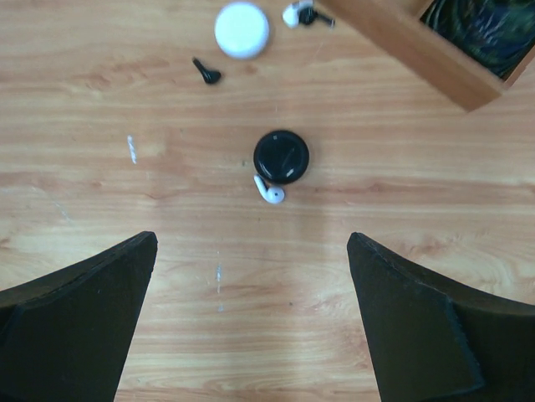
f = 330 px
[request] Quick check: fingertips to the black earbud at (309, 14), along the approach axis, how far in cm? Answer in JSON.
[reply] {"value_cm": 23.9}
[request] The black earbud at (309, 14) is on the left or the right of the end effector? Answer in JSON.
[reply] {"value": "right"}
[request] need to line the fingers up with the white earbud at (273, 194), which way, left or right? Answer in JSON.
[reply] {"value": "right"}
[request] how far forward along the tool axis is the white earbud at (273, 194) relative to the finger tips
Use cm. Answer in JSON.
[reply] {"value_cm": 11.0}
